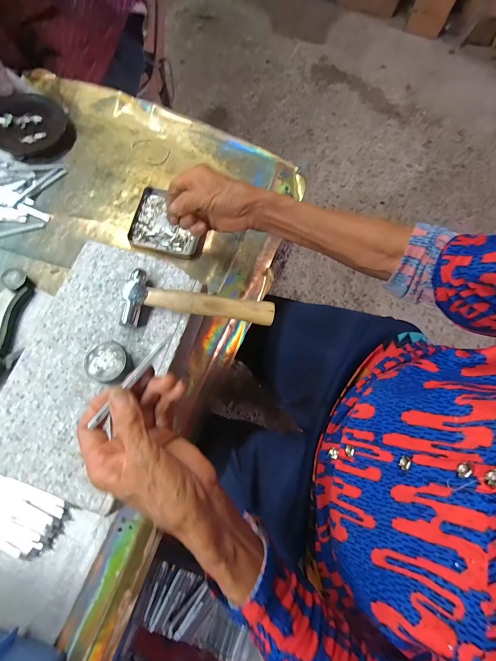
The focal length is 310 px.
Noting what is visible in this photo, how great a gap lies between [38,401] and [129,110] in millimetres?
472

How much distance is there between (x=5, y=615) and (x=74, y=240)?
429mm

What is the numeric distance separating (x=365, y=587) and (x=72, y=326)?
351 mm

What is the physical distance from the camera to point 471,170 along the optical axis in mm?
1255

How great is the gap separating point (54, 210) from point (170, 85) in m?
0.65

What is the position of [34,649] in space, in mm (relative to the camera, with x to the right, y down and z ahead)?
(-191, 286, 254)

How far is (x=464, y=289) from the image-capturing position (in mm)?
302

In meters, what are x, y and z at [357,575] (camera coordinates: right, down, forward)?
(0.092, 0.207, 0.258)

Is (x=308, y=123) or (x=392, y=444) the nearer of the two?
(x=392, y=444)

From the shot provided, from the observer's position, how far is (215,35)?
1.55 metres

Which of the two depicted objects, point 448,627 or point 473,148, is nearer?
point 448,627

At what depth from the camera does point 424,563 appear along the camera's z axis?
0.21 meters

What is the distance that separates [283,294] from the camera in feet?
3.34

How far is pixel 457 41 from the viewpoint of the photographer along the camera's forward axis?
151.8 centimetres

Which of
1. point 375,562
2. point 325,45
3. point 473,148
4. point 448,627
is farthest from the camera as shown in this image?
point 325,45

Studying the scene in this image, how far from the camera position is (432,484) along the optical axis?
22.5cm

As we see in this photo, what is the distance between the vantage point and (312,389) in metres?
0.43

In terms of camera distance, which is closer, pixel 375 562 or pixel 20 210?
pixel 375 562

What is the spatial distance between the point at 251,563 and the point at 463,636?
0.403 ft

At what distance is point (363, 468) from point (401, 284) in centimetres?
20.4

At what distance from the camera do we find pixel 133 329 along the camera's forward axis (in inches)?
12.09

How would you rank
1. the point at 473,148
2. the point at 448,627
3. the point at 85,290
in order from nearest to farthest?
1. the point at 448,627
2. the point at 85,290
3. the point at 473,148

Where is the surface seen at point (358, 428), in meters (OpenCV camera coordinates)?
(0.111, 0.100, 0.316)
